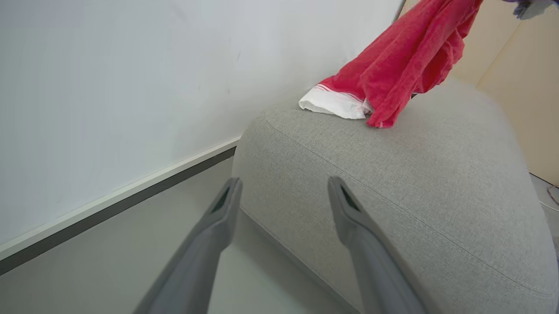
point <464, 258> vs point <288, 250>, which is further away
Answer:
point <288, 250>
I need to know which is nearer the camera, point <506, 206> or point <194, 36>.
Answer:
point <506, 206>
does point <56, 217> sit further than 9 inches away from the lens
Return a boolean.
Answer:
true
